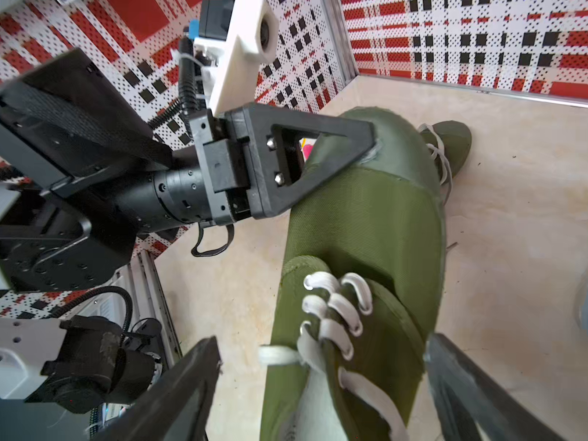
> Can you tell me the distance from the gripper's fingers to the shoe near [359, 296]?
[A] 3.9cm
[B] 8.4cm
A
